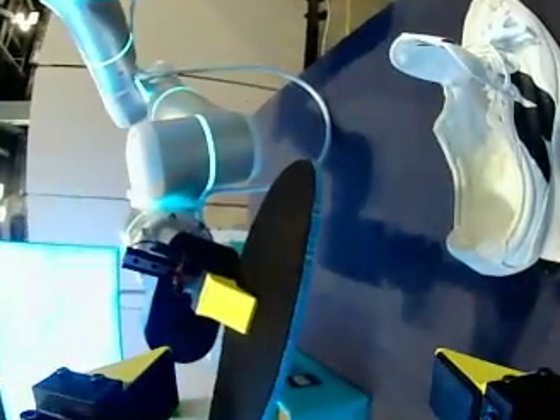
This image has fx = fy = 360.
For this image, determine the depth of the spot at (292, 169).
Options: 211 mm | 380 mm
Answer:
211 mm
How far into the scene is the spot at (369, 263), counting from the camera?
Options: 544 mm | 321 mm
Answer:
544 mm
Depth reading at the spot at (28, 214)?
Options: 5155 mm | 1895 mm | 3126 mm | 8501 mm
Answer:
1895 mm
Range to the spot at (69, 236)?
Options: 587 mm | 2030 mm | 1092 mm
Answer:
2030 mm
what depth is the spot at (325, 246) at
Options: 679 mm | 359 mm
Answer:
679 mm
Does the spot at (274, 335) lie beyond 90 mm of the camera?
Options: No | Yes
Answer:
Yes
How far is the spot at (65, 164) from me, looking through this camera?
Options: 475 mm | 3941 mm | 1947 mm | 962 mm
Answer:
1947 mm
